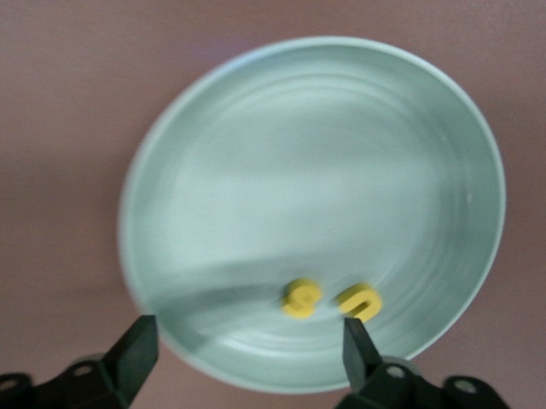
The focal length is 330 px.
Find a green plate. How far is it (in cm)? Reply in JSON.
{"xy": [256, 153], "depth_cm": 17.1}
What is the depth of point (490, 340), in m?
0.239
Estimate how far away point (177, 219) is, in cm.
17.6
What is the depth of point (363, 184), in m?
0.183
